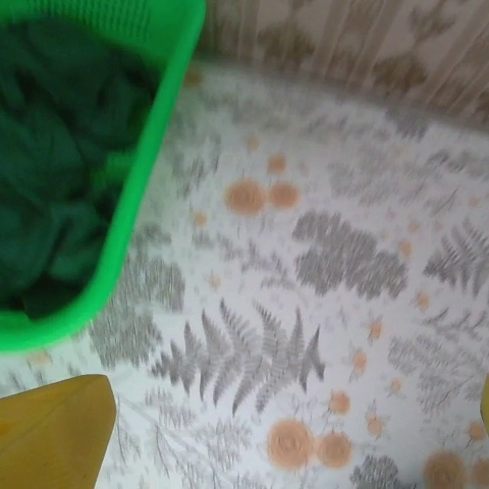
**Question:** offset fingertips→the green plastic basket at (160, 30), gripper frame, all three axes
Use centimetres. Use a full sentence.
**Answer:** For the jaws to reach the green plastic basket, they need to travel 13.3 cm to the left, 9.4 cm up and 38.0 cm forward.

